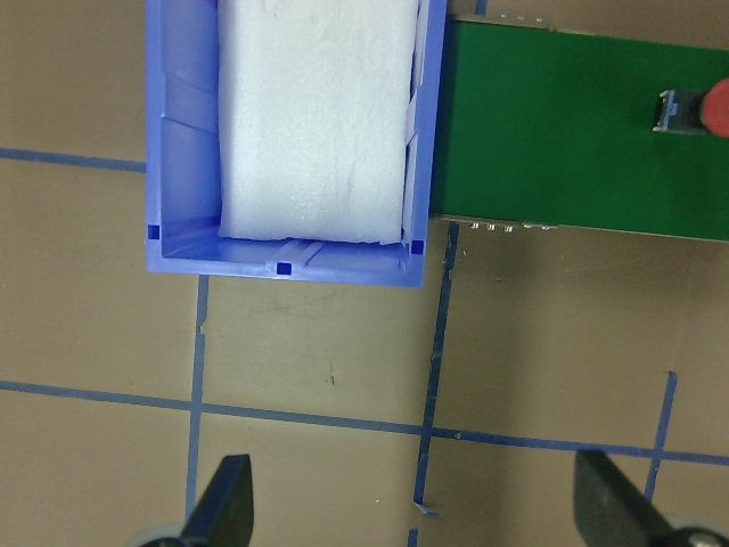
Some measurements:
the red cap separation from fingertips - 0.37 metres.
